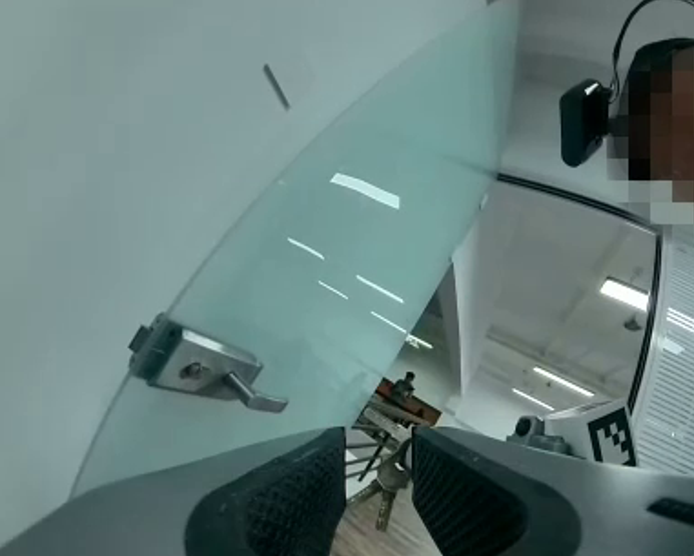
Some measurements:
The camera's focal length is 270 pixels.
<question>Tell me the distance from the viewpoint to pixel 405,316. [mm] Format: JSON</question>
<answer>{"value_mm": 976}</answer>
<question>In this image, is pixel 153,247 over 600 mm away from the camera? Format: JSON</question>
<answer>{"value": false}</answer>
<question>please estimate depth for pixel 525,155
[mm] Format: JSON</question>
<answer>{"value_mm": 1188}</answer>
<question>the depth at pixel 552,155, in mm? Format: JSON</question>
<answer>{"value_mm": 1130}</answer>
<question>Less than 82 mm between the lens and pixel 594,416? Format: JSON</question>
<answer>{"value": false}</answer>
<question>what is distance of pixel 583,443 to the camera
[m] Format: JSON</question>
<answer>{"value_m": 0.143}</answer>
